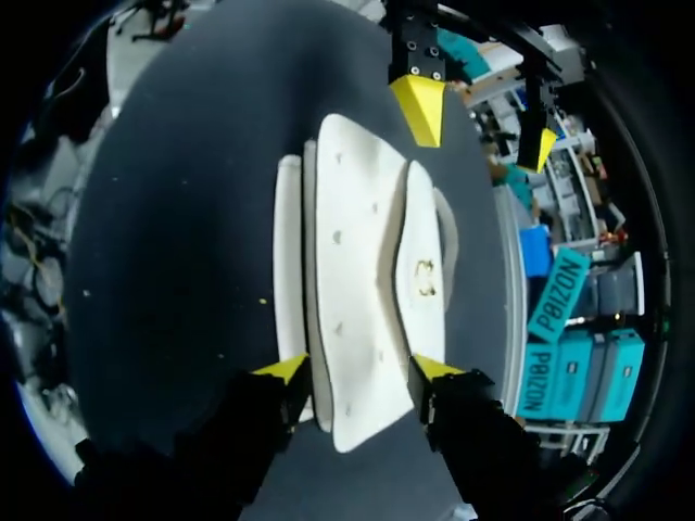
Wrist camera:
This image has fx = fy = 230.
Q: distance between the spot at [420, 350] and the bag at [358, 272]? 7.2 cm
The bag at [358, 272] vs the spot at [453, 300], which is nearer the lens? the bag at [358, 272]
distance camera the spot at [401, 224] 15.0 cm
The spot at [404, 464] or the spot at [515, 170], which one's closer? the spot at [404, 464]
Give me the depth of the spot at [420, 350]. 14.9 cm
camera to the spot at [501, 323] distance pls 44.0 cm
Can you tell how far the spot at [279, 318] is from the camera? 14.1 cm
